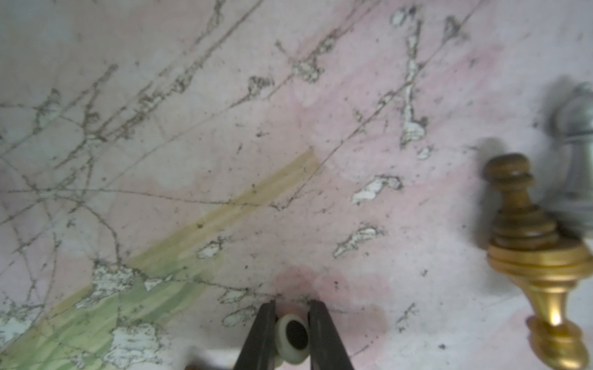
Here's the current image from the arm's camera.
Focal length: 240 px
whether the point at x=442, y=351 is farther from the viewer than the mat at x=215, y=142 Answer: yep
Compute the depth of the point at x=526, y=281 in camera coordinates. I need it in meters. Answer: 0.074 m or so.
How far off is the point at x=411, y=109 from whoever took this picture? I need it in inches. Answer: The point at x=411, y=109 sits about 3.1 in away.
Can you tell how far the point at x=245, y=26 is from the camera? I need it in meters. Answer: Maybe 0.072 m.
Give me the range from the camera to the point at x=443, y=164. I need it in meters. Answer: The depth is 0.083 m.
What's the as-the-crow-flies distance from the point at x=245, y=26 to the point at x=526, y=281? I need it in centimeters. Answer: Roughly 11.4 cm in a straight line.
